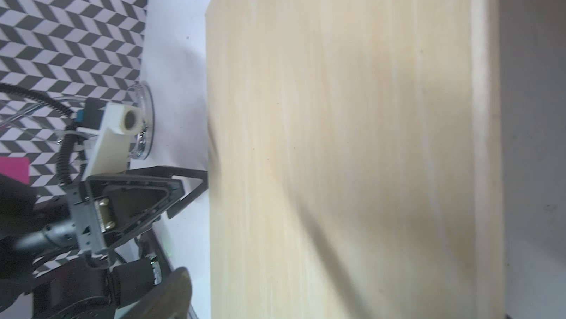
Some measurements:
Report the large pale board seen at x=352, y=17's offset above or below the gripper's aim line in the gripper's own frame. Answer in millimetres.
85 mm up
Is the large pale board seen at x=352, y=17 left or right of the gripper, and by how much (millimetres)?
23 mm to the right
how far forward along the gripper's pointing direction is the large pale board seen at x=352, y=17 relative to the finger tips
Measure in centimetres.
roughly 4.6 cm
